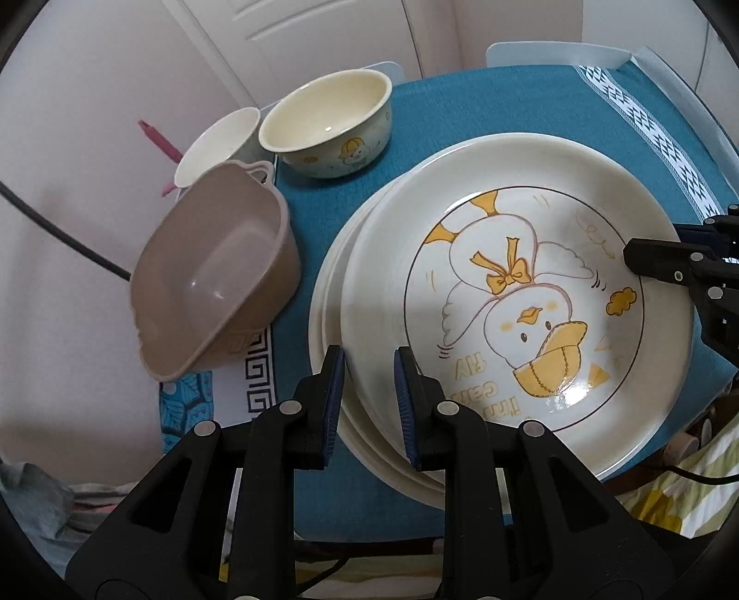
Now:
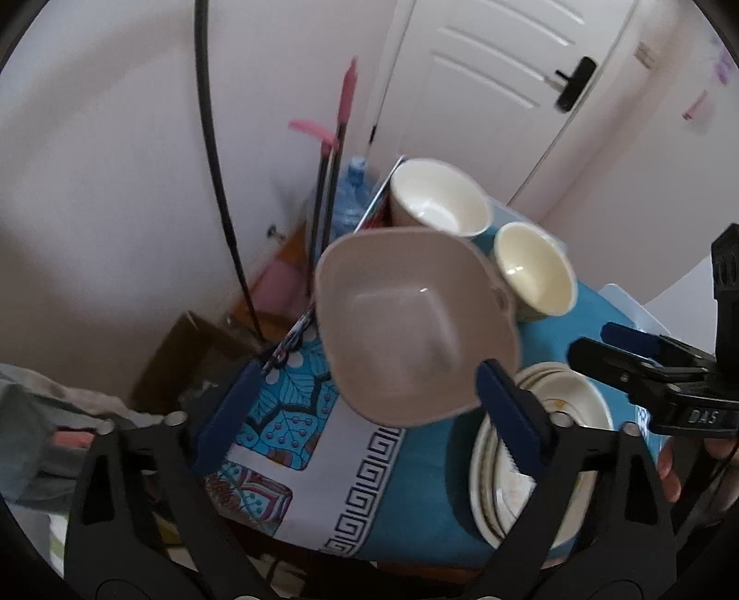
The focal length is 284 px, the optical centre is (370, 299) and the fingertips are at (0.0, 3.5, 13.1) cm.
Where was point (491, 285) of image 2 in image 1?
[248, 171]
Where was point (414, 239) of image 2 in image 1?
[184, 204]
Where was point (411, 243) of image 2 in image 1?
[186, 208]
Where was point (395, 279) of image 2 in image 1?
[209, 243]
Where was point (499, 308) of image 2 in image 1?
[262, 183]
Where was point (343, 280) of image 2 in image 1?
[173, 281]
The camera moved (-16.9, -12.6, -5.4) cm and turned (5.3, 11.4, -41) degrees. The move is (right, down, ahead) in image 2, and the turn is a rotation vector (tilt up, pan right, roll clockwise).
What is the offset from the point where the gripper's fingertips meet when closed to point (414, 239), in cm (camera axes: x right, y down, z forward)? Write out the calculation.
Match in image 1: (184, 204)
Lens distortion: too large to triangulate
Depth ≈ 26.1 cm
Right of the camera = (x − centre x) × depth / focal length = (414 − 370) × 26.1 / 284 = 4.0 cm
Down from the camera = (y − centre y) × depth / focal length = (239 − 299) × 26.1 / 284 = -5.5 cm
From the fingertips = (right, down, depth) − fingertips = (4.0, -5.5, 26.1) − (0.0, 3.5, 13.1) = (4.0, -9.0, 13.0) cm
Is that point where the fingertips would close? no
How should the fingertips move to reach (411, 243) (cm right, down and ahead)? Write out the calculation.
Match in image 1: (186, 208)
Lens distortion: too large to triangulate
Depth ≈ 26.4 cm
Right of the camera = (x − centre x) × depth / focal length = (411 − 370) × 26.4 / 284 = 3.8 cm
Down from the camera = (y − centre y) × depth / focal length = (243 − 299) × 26.4 / 284 = -5.2 cm
From the fingertips = (right, down, depth) − fingertips = (3.8, -5.2, 26.4) − (0.0, 3.5, 13.1) = (3.8, -8.7, 13.3) cm
Is that point where the fingertips would close? no
